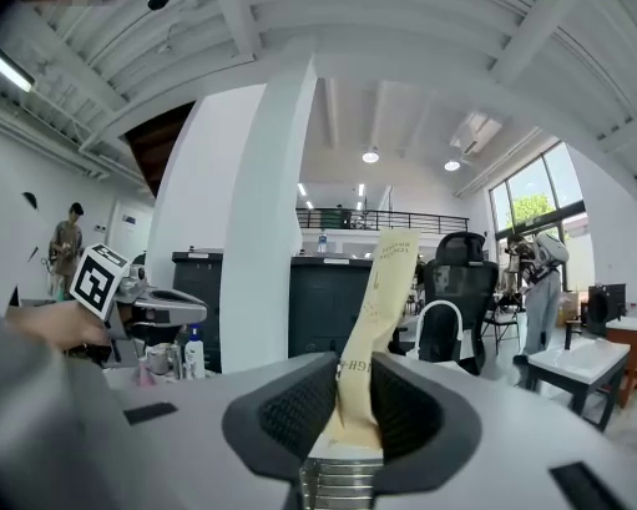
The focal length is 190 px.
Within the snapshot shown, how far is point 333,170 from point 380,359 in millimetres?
6784

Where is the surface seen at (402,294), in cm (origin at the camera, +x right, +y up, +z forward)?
(5.0, -2.4, 10.4)

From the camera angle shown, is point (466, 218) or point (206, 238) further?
point (466, 218)

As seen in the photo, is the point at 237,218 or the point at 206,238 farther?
the point at 206,238

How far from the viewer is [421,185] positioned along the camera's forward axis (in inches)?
231.95

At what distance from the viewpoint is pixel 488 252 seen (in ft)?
14.803

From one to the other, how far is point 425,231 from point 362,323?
685.2 centimetres

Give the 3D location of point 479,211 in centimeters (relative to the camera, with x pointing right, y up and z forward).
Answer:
(541.6, 157.3, 492.8)

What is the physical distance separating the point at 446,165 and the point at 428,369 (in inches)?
272.70

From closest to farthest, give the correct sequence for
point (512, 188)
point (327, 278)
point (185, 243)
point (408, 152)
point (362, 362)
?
point (362, 362) → point (327, 278) → point (185, 243) → point (512, 188) → point (408, 152)

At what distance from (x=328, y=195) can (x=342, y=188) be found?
0.535 m

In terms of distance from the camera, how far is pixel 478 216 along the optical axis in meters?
5.006

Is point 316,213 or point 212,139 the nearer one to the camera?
point 212,139

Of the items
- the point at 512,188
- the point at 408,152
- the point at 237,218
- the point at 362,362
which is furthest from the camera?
the point at 408,152

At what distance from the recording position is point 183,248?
123.4cm

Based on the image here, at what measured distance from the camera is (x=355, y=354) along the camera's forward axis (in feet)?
0.325

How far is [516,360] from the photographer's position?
117.8 centimetres

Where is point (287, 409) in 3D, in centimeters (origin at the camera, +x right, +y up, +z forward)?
(-1.5, -6.1, 6.3)

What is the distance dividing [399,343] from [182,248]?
5.166ft

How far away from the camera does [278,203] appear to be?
0.738 metres

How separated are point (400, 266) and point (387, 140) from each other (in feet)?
21.623

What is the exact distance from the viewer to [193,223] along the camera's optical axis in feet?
4.239

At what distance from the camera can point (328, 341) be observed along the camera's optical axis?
93.5cm
